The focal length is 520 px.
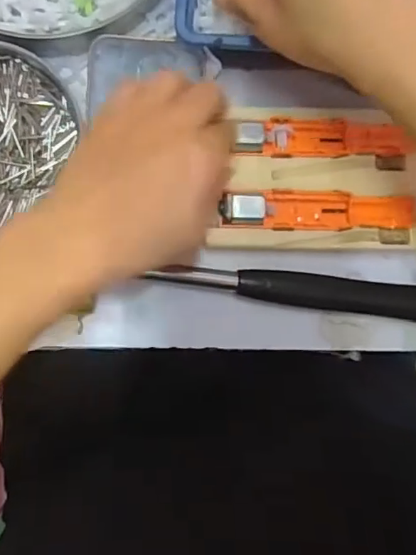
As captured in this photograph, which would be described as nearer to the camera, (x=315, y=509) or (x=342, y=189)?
(x=342, y=189)

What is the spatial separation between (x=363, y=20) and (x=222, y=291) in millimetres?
172

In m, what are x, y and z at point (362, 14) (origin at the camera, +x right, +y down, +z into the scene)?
(0.067, -0.117, 0.226)

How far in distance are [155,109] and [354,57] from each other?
9.4 centimetres

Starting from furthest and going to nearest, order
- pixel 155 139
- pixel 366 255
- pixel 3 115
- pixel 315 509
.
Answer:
pixel 315 509 → pixel 366 255 → pixel 3 115 → pixel 155 139

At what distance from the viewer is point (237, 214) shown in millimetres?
311

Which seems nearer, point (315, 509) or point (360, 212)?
point (360, 212)

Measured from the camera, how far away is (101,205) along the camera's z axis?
8.86 inches

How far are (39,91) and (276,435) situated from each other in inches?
13.27

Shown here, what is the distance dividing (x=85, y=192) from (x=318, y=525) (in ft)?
1.126

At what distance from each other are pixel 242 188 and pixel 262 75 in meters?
0.085

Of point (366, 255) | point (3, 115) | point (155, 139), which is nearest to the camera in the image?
point (155, 139)

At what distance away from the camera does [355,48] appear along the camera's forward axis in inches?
9.14

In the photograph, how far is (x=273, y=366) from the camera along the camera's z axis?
47.7 cm

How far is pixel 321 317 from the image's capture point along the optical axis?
345 millimetres

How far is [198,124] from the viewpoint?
0.247m

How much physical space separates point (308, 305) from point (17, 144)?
213 millimetres

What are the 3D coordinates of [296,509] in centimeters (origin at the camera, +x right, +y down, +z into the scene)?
(6.7, 18.2, 45.1)

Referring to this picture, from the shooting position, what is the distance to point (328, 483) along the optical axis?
44.4 centimetres

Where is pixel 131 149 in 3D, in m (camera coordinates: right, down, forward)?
(-0.036, -0.060, 0.232)

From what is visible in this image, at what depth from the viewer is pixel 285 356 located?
47.4cm

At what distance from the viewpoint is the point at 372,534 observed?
421 millimetres
